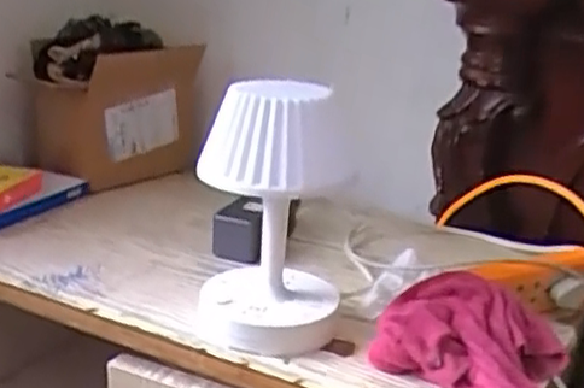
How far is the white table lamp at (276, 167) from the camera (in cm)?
70.9
